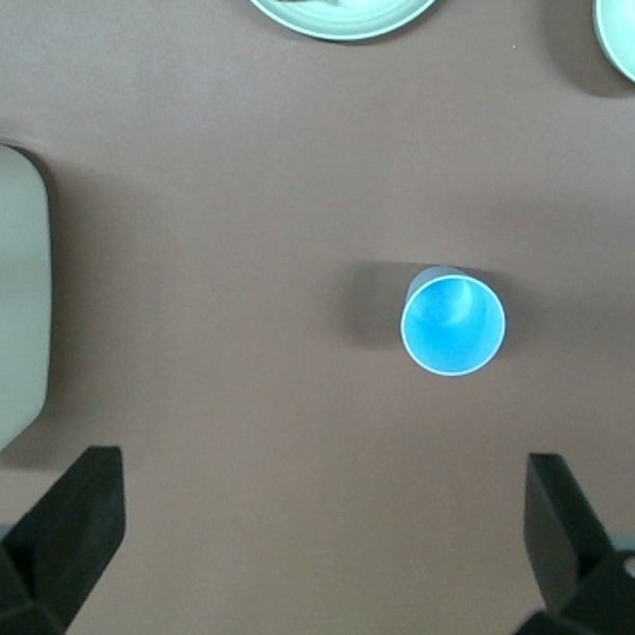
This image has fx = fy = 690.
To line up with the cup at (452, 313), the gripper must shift right.
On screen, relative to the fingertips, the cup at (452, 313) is higher.
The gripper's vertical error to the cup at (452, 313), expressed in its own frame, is 0.044 m down.
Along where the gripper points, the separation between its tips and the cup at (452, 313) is 0.417 m.
